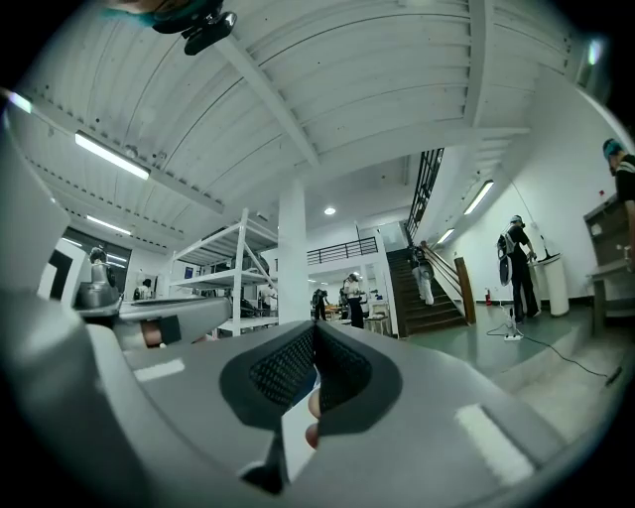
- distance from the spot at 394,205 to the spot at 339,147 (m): 6.38
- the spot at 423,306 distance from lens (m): 2.99
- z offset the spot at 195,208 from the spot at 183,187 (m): 0.66
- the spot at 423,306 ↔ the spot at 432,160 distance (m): 3.40
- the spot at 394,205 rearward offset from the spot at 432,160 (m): 4.27
